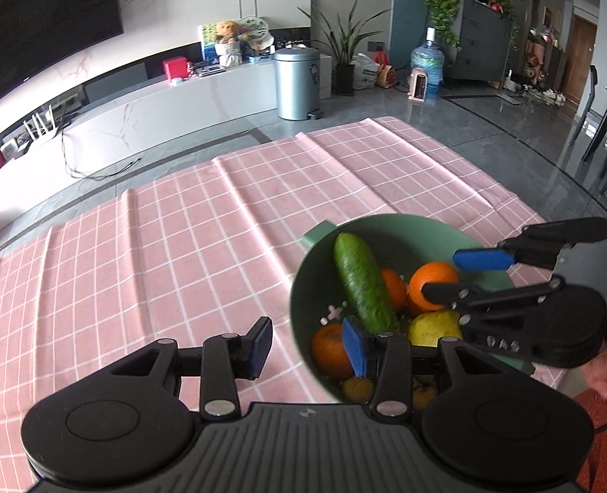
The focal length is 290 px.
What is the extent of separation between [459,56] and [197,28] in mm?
2172

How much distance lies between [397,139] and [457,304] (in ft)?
1.486

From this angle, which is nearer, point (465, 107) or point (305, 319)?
point (305, 319)

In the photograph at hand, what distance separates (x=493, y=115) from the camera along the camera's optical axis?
1.860m

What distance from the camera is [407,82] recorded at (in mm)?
2066

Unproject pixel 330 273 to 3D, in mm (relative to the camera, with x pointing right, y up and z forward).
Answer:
(24, -24, 259)

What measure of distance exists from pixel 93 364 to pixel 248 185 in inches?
12.92

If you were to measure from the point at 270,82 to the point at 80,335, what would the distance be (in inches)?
65.02

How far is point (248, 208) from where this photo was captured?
395 millimetres

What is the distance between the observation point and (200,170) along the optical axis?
470 millimetres

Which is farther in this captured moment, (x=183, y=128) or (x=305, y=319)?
(x=183, y=128)

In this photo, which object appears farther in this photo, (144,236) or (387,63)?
(387,63)

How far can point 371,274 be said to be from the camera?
23.3 cm

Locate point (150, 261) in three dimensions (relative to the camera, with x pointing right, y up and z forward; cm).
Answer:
(-19.5, -1.8, 33.6)

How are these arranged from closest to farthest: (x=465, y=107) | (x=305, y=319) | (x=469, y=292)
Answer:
(x=469, y=292), (x=305, y=319), (x=465, y=107)

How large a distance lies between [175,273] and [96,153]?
4.680 ft

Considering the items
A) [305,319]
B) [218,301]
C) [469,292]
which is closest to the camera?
[469,292]

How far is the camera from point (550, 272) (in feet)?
1.012

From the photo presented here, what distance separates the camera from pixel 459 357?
8.3 cm

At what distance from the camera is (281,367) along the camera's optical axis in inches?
9.81

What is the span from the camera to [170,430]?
0.047 meters

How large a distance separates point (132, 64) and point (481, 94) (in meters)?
3.021

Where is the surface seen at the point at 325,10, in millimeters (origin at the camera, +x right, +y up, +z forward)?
(145, 1636, 1528)
